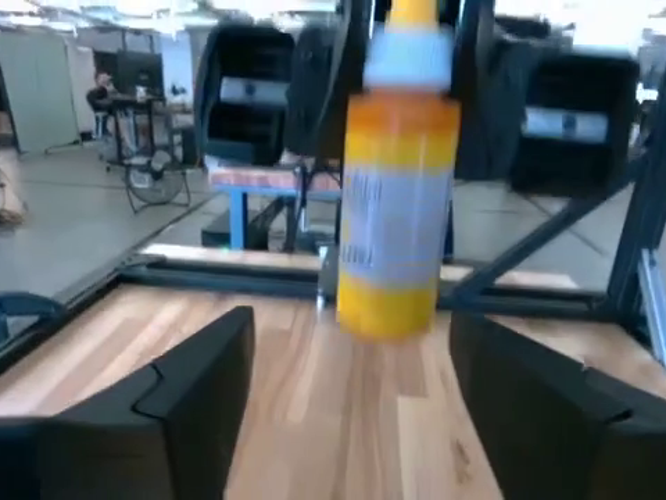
Q: What's the depth to the bottle at [398, 195]? In metres, please. Leave out the unit.
A: 0.136
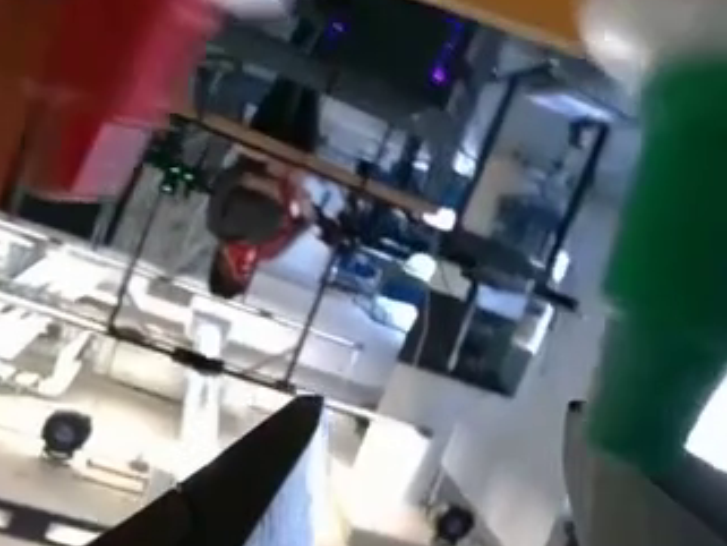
Q: What's the depth to the point at [186, 393]? In metres, please. Leave out the unit.
A: 3.801
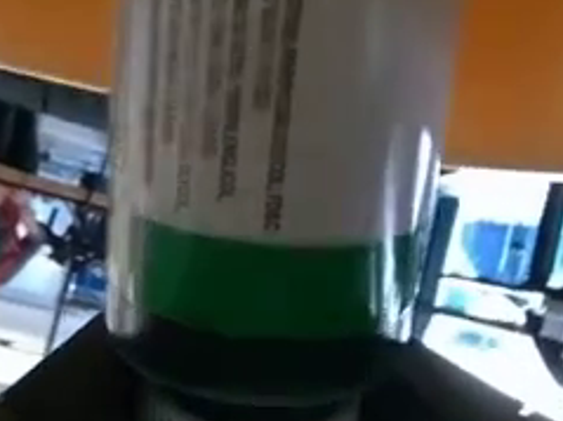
Q: What's the depth to the white green-capped dropper bottle at [283, 92]? In metres, please. Leave out the unit.
A: 0.071
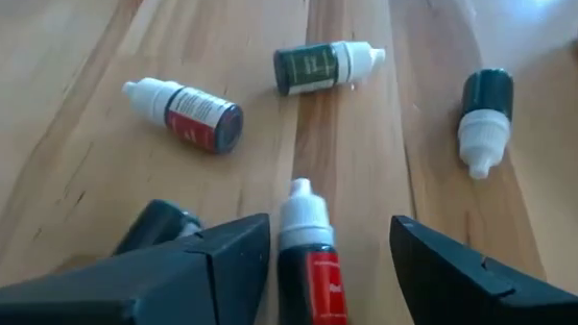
Q: What's the depth to the red label at [187, 111]? In metres, please. Leave out the unit.
A: 0.123
